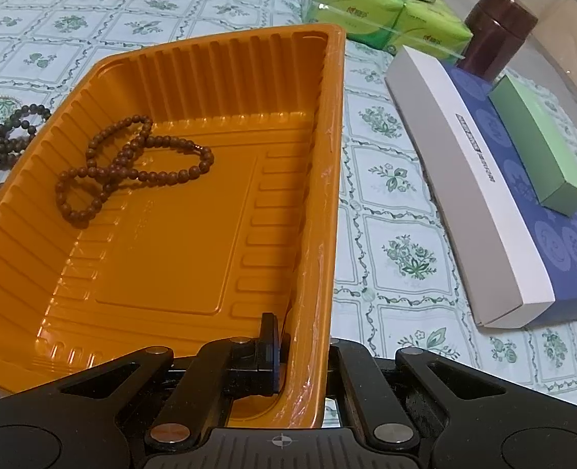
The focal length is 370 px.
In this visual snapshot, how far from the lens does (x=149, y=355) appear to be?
8.5cm

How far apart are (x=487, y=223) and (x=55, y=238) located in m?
0.33

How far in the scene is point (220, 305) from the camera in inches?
6.95

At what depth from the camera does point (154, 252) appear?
202 millimetres

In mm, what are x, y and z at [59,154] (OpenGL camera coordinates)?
(-146, 51, -208)

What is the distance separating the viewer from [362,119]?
39.6cm

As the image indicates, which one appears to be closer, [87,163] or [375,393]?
[375,393]

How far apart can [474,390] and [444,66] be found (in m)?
0.48

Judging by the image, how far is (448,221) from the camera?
342 mm

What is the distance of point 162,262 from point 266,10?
43.8 cm

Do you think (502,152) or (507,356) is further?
(502,152)

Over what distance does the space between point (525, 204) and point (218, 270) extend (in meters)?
0.32

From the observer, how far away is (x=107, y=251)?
0.21m

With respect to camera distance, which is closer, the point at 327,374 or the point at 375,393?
the point at 375,393

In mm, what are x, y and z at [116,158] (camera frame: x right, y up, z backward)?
(-127, 56, -257)

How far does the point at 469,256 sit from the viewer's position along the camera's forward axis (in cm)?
31.5

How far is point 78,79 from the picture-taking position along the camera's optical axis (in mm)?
311
